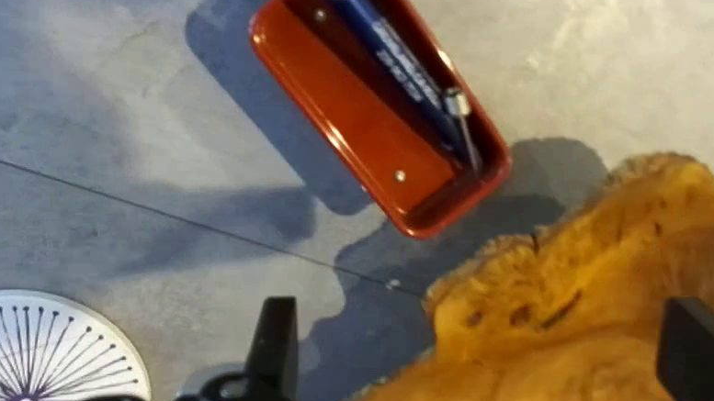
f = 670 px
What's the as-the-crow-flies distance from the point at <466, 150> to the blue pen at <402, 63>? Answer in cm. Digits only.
4.2
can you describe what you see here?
i'm looking down at a grey, concrete-looking surface with a thin dark line running across it. there's a shiny red tray with a blue pen-like object in it near the top, and a rough-edged piece of golden-brown wood at the lower right. part of a white disc with dark radiating lines shows in the bottom left corner, and the black gripper fingers are at the bottom and right.
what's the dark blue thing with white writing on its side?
looks like a pen or marker
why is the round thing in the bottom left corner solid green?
it's not green, it's white with dark radiating lines
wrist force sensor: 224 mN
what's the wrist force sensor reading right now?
the wrist force sensor reads 224 mN.
